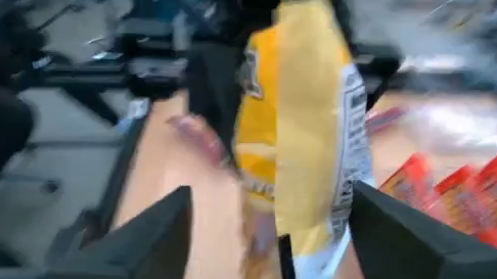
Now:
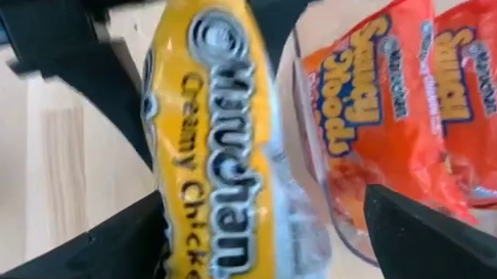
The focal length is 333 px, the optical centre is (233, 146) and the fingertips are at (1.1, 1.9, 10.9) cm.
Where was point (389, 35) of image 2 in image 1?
[405, 180]
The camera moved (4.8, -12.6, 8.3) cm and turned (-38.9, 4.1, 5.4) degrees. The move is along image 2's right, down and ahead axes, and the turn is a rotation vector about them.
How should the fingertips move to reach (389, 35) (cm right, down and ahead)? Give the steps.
In image 1: (405, 180)
Lens distortion: small
Without the rotation = (405, 180) rotated by (38.9, -4.1, -5.4) degrees = (397, -87)
Parallax in y = -87 − 35 = -122 px
Pixels from centre = -87 − 146 = -233 px
Depth = (focal length × move down − pixels from centre × move ahead) / parallax = (333 × (-12.6) − (-233) × 8.3) / (-122) = (-4195.8 − (-1933.9)) / (-122) = -2261.9 / (-122) = 18.5 cm
Right of the camera = (x − centre x) × depth / focal length = (389 − 233) × 18.5 / 333 = 8.7 cm
Down from the camera = (y − centre y) × depth / focal length = (35 − 146) × 18.5 / 333 = -6.2 cm
From the fingertips = (right, down, depth) − fingertips = (8.7, -6.2, 18.5) − (1.1, 1.9, 10.9) = (7.6, -8.1, 7.6) cm
Between the fingers? no
